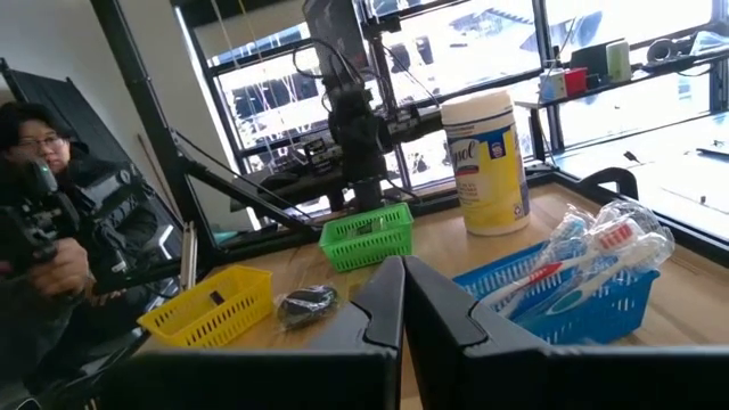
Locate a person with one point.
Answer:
(66,271)

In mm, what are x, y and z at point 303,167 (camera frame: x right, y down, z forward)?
(-212, -114, 1152)

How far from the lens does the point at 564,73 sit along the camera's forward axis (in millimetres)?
2076

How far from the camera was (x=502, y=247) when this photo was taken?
53.1 cm

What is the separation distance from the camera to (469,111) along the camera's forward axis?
0.523 meters

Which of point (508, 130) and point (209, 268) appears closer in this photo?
point (508, 130)

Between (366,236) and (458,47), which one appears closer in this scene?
(366,236)

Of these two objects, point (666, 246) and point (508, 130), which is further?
point (508, 130)

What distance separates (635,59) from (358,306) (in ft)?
9.656

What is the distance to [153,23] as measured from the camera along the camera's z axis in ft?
9.813

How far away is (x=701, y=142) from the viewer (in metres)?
2.867

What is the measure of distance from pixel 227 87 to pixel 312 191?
277.7cm

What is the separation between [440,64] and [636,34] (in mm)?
1741

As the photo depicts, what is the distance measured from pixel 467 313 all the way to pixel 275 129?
358.7 cm

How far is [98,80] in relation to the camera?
289.1 cm

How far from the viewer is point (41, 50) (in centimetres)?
253.2

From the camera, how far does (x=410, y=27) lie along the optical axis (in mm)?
3336

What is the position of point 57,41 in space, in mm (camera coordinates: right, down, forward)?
(-2309, -1196, 2681)
